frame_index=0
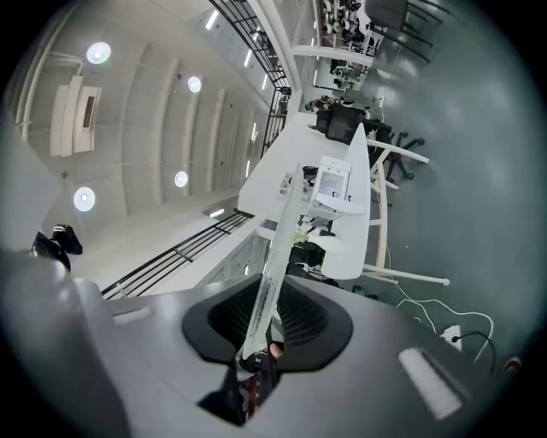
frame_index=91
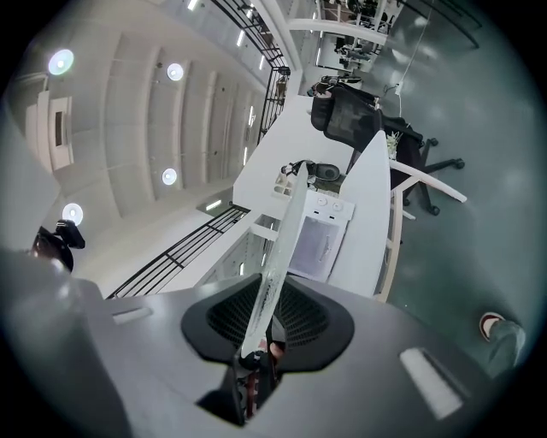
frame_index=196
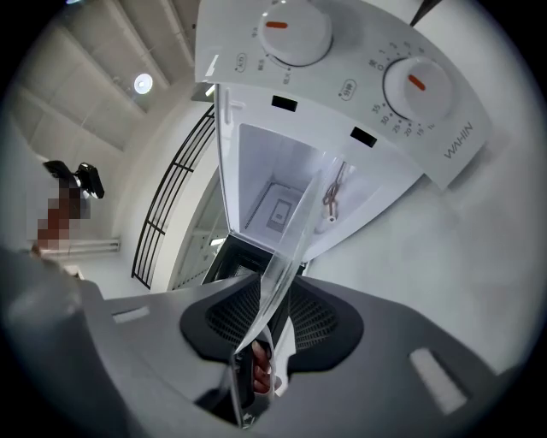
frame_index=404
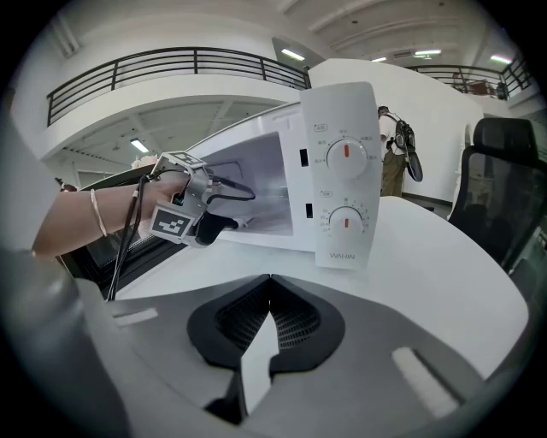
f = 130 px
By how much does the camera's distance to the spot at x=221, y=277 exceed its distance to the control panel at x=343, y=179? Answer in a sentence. Compared with the control panel at x=343, y=179, the spot at x=221, y=277 is farther from the lens by 0.4ft.
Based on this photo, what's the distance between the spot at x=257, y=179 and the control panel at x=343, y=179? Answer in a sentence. The real-world distance between the spot at x=257, y=179 and the control panel at x=343, y=179 is approximately 1.3ft.
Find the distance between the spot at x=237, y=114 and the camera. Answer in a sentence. The camera is separated from the spot at x=237, y=114 by 9.4ft.
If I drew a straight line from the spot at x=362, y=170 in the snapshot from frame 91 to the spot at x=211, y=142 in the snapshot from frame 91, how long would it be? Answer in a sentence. The distance of the spot at x=362, y=170 in the snapshot from frame 91 from the spot at x=211, y=142 in the snapshot from frame 91 is about 19.6ft.
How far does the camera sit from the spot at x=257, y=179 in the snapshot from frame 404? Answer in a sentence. The spot at x=257, y=179 in the snapshot from frame 404 lies at roughly 1.6ft from the camera.
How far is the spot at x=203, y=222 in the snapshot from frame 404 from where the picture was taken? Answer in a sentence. The camera is separated from the spot at x=203, y=222 in the snapshot from frame 404 by 0.7ft.
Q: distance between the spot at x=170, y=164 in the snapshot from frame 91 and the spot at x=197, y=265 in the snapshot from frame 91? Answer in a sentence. The straight-line distance between the spot at x=170, y=164 in the snapshot from frame 91 and the spot at x=197, y=265 in the snapshot from frame 91 is 12.5ft.
